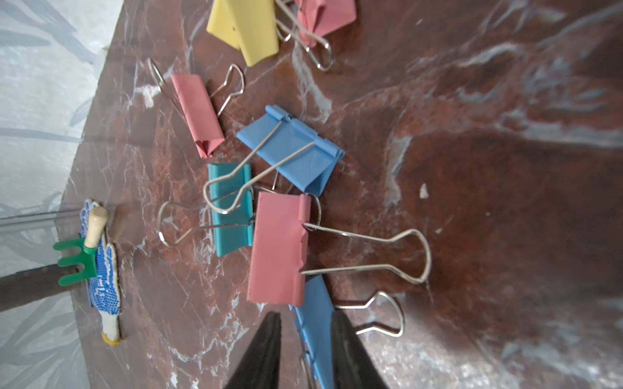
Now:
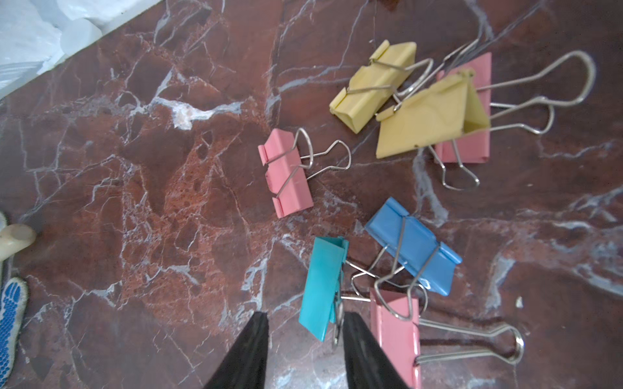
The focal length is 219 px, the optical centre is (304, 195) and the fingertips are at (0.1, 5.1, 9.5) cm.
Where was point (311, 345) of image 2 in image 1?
[246, 269]
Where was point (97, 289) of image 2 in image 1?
[138, 244]
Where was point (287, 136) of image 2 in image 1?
[188, 79]
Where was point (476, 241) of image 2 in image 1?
[364, 125]
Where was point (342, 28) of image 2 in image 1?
out of view
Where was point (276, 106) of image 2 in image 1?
[191, 56]
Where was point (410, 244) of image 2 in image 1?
[282, 148]
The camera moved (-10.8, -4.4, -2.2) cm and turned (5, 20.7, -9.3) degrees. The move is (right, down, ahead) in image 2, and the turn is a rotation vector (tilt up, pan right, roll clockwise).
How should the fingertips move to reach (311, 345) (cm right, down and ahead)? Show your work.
Match in image 1: (246, 269)
Lens distortion: small
Without the rotation = (246, 269) rotated by (-5, -20.7, 9.3) degrees = (126, 288)
Parallax in x = 126 − 311 = -185 px
Pixels from centre = 126 − 304 = -178 px
Depth = (focal length × move right − pixels from centre × move ahead) ÷ parallax = (219 × (-10.8) − (-178) × (-2.2)) ÷ (-185) = (-2365.2 − 391.6) ÷ (-185) = -2756.8 ÷ (-185) = 14.9 cm
Right of the camera ≈ 0.5 cm
Down from the camera ≈ 9.5 cm
From the fingertips = (right, down, depth) − fingertips = (0.5, 9.5, 14.9) − (0.1, 5.1, 9.5) = (0.4, 4.4, 5.4) cm
Between the fingers? no
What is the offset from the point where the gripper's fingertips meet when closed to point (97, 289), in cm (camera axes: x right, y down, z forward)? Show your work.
Match in image 1: (138, 244)
Lens distortion: small
Without the rotation = (138, 244) rotated by (-5, -20.7, 9.3) degrees = (-66, 244)
Parallax in x = -66 − 97 = -163 px
Pixels from centre = -66 − 304 = -370 px
Depth = (focal length × move right − pixels from centre × move ahead) ÷ parallax = (219 × (-10.8) − (-370) × (-2.2)) ÷ (-163) = (-2365.2 − 814) ÷ (-163) = -3179.2 ÷ (-163) = 19.5 cm
Right of the camera ≈ -18.5 cm
Down from the camera ≈ 7.8 cm
From the fingertips = (right, down, depth) − fingertips = (-18.5, 7.8, 19.5) − (0.1, 5.1, 9.5) = (-18.6, 2.7, 10.0) cm
Between the fingers? no
